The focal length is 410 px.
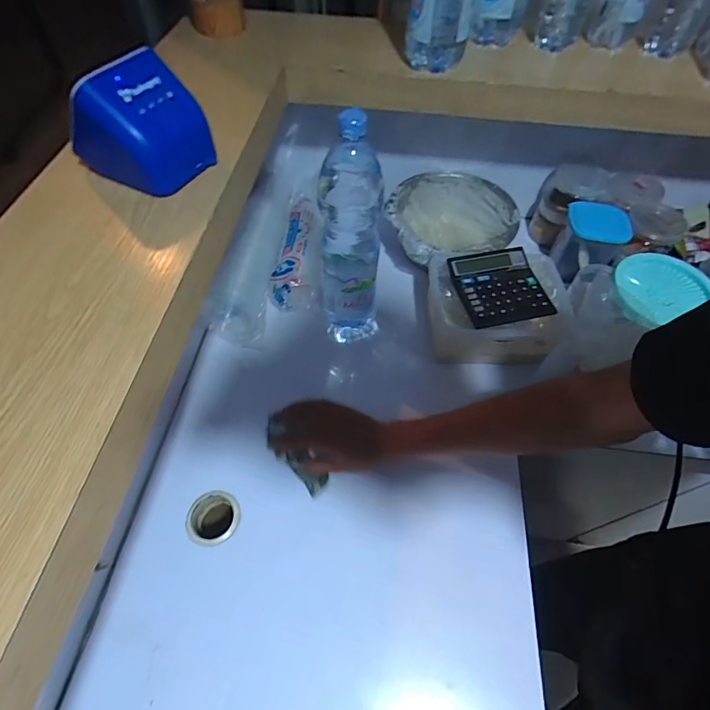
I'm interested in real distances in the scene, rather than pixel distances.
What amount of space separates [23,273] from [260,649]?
0.47 meters

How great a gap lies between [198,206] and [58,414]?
0.23 meters

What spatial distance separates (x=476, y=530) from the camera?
0.54 metres

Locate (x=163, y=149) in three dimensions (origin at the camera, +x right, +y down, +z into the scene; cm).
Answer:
(-18.5, -19.9, 40.0)

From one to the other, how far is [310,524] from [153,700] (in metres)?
0.23

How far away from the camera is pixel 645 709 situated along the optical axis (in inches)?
15.02

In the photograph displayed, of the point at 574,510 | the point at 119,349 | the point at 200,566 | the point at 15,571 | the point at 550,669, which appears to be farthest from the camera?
the point at 574,510

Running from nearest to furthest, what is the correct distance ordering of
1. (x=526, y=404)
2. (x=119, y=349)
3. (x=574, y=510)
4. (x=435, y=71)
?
(x=119, y=349)
(x=526, y=404)
(x=435, y=71)
(x=574, y=510)

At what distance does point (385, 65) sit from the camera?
1.937 ft

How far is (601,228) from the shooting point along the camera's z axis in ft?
2.27

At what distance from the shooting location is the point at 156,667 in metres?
0.45

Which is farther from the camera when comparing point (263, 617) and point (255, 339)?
point (255, 339)

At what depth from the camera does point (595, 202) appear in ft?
2.44

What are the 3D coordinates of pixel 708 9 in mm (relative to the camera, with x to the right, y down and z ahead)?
(511, -500, 599)

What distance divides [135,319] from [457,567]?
47.1cm

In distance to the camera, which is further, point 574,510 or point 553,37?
point 574,510

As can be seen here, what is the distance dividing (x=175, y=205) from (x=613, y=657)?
62.9 centimetres

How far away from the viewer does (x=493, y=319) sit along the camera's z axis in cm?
59.4

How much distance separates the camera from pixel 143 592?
0.49 meters

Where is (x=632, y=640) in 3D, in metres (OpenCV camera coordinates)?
(0.273, 0.281, 0.408)

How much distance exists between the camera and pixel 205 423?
0.63 m

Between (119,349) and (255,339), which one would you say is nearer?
(119,349)

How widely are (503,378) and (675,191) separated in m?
0.50
